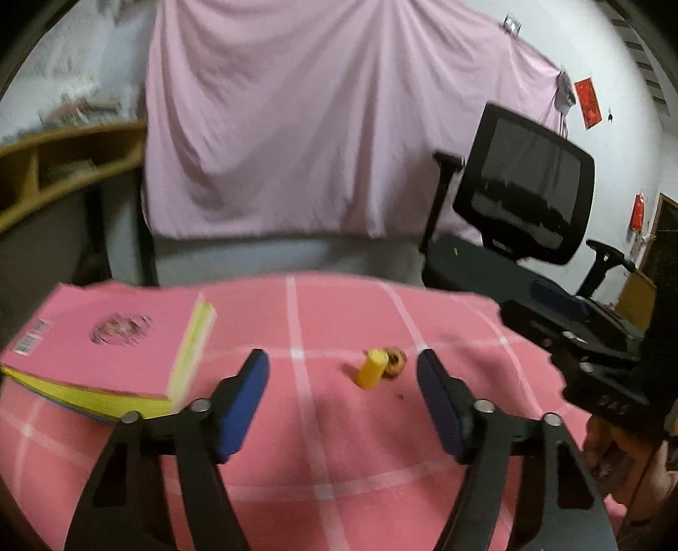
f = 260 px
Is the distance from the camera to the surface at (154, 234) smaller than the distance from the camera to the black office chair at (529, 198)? No.
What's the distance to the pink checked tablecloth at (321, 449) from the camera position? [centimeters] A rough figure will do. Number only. 13
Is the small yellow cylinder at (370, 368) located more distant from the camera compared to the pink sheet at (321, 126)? No.
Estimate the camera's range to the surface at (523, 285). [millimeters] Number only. 515
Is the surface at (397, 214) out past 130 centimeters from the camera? No.
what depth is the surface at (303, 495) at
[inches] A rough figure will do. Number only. 4
